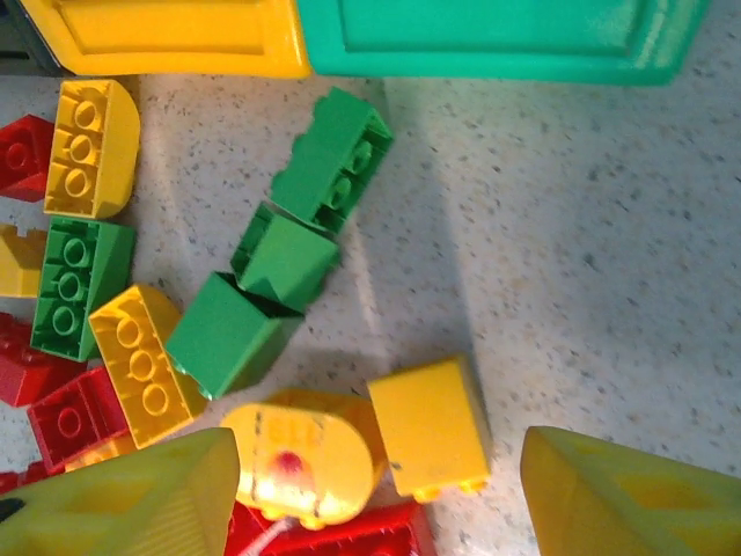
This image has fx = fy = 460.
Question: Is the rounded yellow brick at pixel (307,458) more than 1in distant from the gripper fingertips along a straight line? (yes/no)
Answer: Yes

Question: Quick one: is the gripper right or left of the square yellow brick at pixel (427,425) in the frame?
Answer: Left

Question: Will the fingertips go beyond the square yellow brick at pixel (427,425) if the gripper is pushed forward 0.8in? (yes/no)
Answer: No

